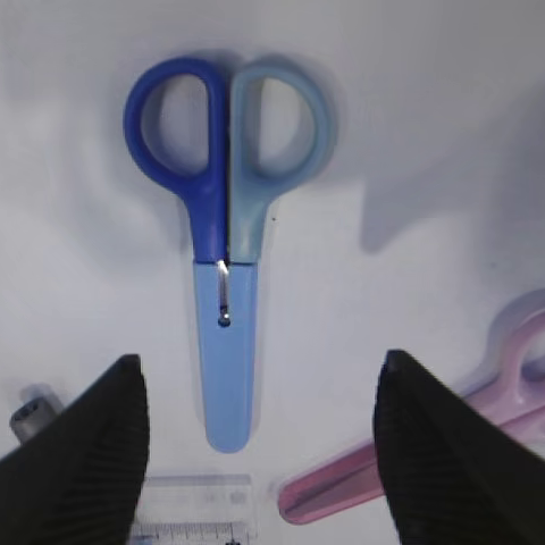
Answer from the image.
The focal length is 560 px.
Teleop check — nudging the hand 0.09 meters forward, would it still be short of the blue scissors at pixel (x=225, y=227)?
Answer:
No.
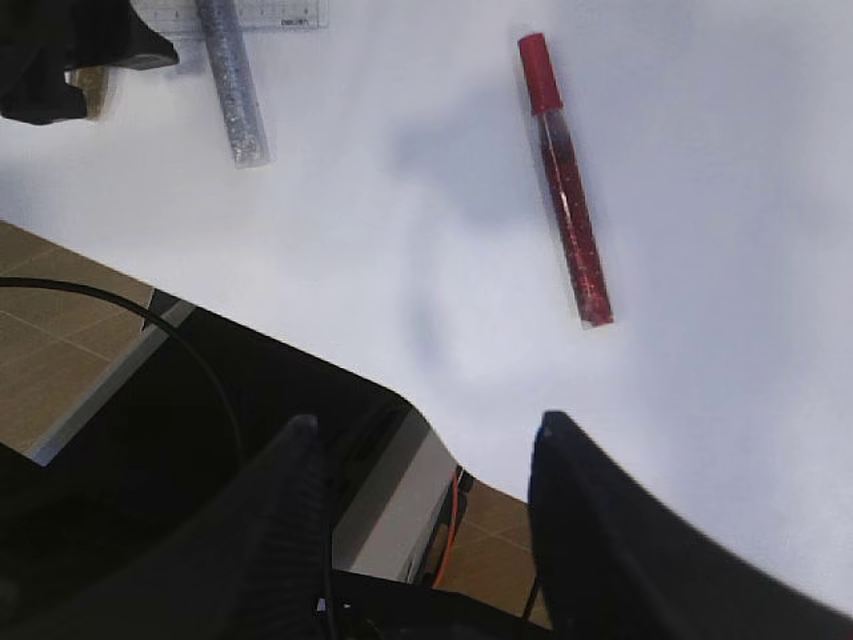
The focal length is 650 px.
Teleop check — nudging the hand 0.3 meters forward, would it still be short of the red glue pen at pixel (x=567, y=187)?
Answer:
No.
